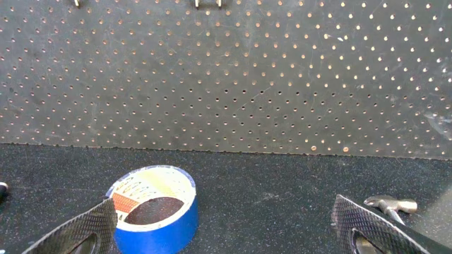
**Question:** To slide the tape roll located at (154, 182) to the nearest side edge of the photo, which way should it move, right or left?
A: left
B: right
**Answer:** A

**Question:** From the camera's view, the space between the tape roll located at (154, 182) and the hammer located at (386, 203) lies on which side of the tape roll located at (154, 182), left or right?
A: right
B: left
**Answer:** A

